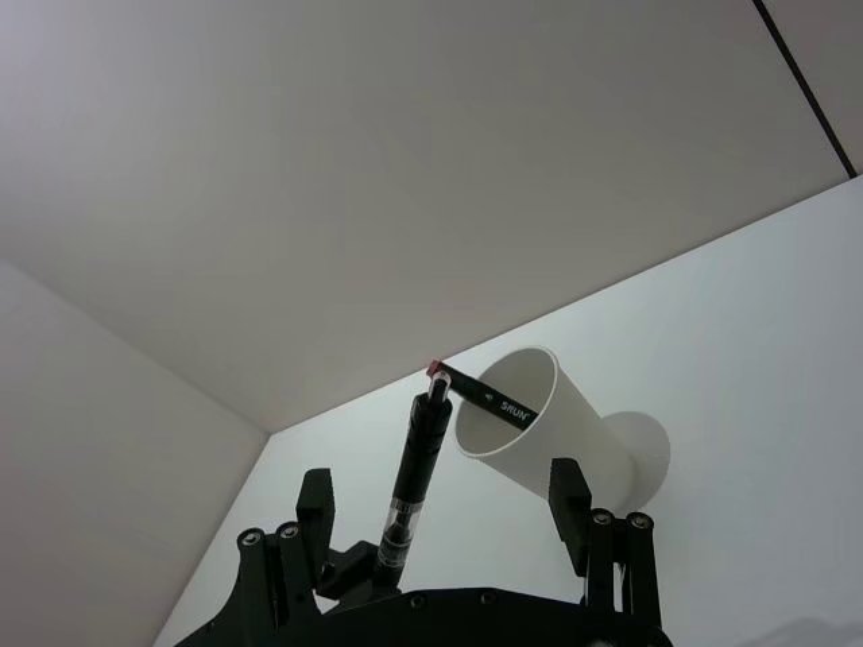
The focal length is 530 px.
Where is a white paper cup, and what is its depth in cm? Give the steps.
Location: (568, 430)
Endpoints: (524, 487), (578, 391)
Size in pixels = √((578 − 524)² + (487 − 391)²) = 110 px
True size ≈ 7.3 cm
Distance from the camera = focal length × true size ÷ size in pixels = 530 × 7.3 ÷ 110 = 35.2 cm
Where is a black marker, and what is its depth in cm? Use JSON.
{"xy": [472, 390], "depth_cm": 38.0}
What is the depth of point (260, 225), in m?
0.617
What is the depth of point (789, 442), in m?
0.318
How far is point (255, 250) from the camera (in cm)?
64.9
